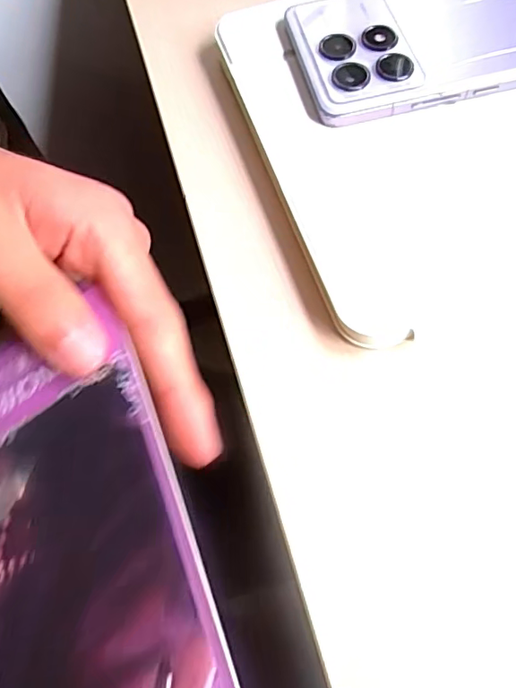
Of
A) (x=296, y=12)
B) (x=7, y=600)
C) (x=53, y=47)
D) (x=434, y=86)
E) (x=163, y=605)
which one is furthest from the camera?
(x=53, y=47)

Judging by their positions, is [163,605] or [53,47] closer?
[163,605]

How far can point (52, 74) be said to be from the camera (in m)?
0.518

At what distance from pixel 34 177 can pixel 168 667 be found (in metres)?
0.145

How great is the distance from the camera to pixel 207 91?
24.7cm

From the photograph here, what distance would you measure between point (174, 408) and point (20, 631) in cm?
6.9

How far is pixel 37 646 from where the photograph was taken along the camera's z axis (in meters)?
0.153

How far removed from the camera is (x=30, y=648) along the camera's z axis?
0.154 metres

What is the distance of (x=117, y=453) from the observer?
0.157 meters

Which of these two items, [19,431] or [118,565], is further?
[19,431]

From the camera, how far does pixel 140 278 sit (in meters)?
0.167

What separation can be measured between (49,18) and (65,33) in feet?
0.068

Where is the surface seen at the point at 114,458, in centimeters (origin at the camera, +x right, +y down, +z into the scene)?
(-4.0, 3.1, 15.7)

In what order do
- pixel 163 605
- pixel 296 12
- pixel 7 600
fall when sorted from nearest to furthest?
pixel 163 605 → pixel 7 600 → pixel 296 12

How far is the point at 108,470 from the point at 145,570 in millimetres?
29

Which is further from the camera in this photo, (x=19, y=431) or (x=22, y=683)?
(x=19, y=431)

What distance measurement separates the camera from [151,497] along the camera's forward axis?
149 millimetres

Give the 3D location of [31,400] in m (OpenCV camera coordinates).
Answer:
(-0.073, 0.017, 0.180)

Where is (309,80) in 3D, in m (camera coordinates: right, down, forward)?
(0.021, -0.110, 0.203)

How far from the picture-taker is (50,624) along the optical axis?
0.502 feet

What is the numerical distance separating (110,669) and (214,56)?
0.242 m

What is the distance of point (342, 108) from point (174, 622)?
0.178 metres

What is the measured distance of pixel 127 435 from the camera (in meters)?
0.156
